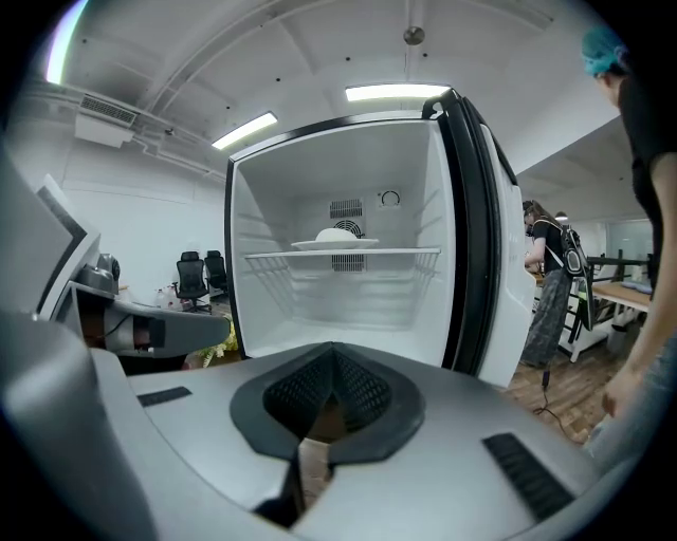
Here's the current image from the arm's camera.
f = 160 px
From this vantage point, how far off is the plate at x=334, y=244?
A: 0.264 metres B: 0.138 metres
A
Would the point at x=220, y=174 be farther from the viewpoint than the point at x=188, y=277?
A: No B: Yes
B
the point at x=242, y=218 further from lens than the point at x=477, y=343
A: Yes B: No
A
